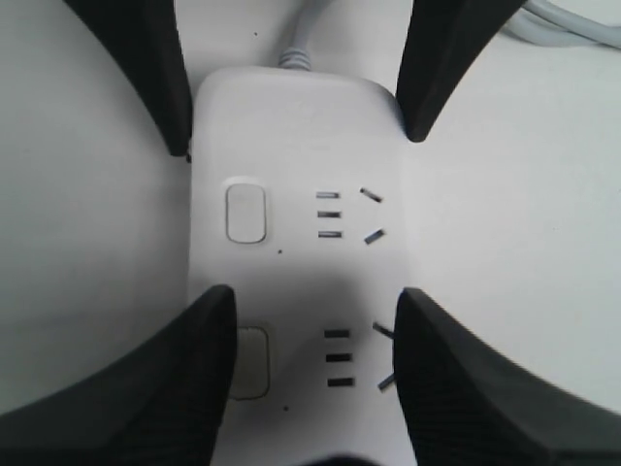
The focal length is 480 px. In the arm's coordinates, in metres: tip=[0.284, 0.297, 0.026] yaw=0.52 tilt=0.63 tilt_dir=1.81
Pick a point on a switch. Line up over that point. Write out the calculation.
Switch: at (246, 228)
Spot straight below the gripper: (302, 346)
Offset right in the image ≈ -0.018 m
Offset up in the image ≈ 0.033 m
Image right, in the arm's axes = (cos(yaw), sin(yaw)) = (cos(0.52), sin(0.52)) = (0.868, 0.497)
Image up, in the arm's axes = (-sin(yaw), cos(yaw)) = (-0.497, 0.868)
Move = offset right * image right + offset up * image up = -0.018 * (0.868, 0.497) + 0.033 * (-0.497, 0.868) = (-0.032, 0.020) m
Target = tip + move = (0.284, 0.297) + (-0.032, 0.020) = (0.252, 0.317) m
Length of the move = sqrt((-0.032)^2 + 0.020^2) = 0.038 m
Lined up before the move (within 0.02 m)? 0.038 >= 0.02, so no
